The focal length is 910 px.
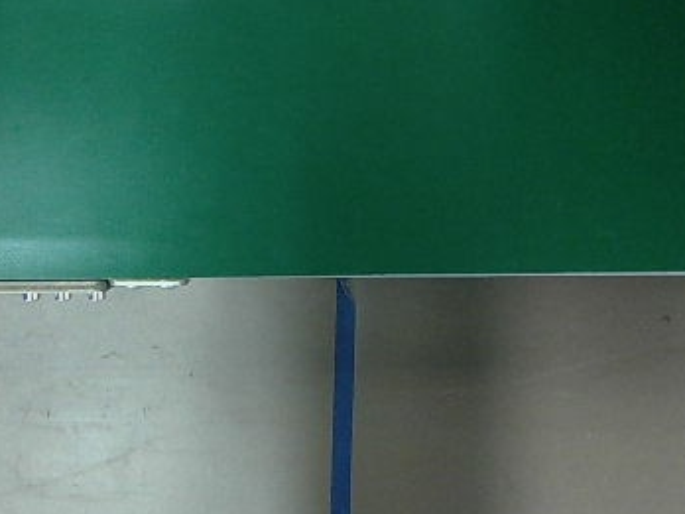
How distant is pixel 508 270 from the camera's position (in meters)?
0.40

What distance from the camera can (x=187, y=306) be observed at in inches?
17.92

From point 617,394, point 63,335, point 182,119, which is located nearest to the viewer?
point 182,119

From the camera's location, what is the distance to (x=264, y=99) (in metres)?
0.38

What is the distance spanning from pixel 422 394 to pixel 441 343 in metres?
0.03

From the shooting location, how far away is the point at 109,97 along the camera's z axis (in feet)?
1.23

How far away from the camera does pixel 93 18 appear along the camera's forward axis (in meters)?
0.37

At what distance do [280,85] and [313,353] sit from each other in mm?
146

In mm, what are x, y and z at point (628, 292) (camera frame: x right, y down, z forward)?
(142, 18, 475)

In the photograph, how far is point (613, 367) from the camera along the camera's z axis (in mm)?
478

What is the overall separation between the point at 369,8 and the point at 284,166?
0.241 feet

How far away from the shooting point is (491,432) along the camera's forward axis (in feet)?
1.56

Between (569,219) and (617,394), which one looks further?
(617,394)

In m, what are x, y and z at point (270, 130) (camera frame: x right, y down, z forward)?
(-0.030, -0.053, 0.383)

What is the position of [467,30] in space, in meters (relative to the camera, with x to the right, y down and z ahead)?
(0.051, -0.094, 0.388)

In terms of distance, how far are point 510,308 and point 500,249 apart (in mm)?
81

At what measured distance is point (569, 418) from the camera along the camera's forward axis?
0.48 m

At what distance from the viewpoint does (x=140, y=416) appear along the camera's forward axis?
45.8 cm

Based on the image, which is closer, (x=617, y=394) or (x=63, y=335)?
(x=63, y=335)

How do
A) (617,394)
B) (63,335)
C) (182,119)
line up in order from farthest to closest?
(617,394)
(63,335)
(182,119)

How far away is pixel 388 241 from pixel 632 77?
122 millimetres

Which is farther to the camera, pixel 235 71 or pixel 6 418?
pixel 6 418

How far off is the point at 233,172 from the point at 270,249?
0.119 feet
